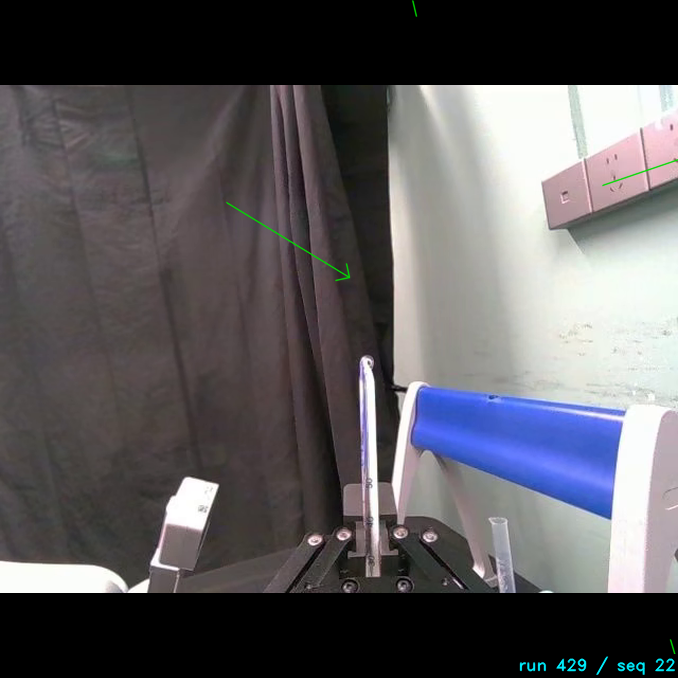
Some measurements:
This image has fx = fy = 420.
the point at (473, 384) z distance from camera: 1046mm
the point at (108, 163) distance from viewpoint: 1108mm
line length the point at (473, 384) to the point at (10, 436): 1191mm
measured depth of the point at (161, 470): 1110mm
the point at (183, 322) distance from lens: 1122mm
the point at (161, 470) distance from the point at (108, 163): 833mm
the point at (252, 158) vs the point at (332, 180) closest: the point at (332, 180)
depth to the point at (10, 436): 1064mm
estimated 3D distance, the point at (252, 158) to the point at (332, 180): 361mm
